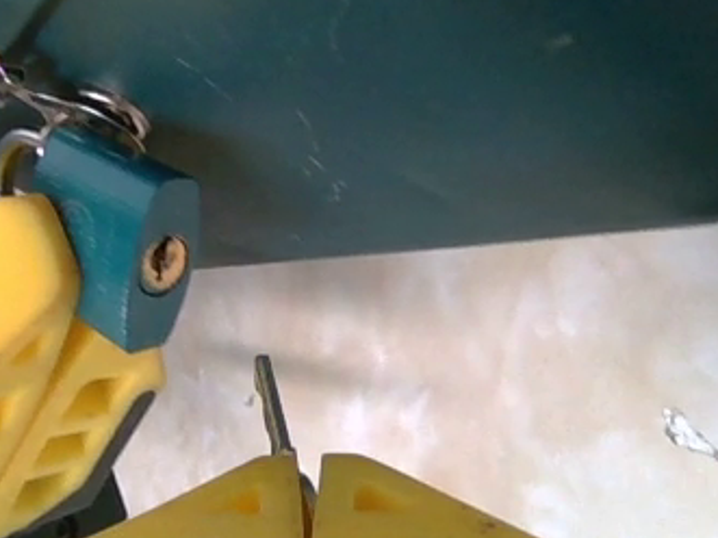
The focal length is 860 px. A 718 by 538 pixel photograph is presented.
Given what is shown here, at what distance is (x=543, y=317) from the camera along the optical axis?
0.19m

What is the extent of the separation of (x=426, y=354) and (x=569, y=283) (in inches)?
2.09

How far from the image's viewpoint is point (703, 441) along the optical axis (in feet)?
0.51

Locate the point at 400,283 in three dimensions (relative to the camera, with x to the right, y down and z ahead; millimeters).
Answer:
(11, 3, 230)

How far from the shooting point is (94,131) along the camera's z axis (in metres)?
0.12

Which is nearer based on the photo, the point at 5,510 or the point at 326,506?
the point at 326,506

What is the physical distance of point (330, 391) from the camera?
26.2cm

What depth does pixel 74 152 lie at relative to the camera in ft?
0.37

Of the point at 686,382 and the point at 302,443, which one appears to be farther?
the point at 302,443

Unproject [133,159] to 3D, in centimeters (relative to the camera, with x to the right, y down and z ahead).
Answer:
(-3.0, -1.4, 11.1)

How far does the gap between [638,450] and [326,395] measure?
0.12 m

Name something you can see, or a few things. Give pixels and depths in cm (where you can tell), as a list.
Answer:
- padlock (116, 241): 10.9 cm
- key (270, 415)

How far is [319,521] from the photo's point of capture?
0.08m

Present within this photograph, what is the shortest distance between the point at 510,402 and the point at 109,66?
0.418 feet

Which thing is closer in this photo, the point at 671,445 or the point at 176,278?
the point at 176,278

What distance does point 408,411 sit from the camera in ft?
0.75

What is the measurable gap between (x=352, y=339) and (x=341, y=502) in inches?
6.61

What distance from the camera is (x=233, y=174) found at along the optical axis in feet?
0.38
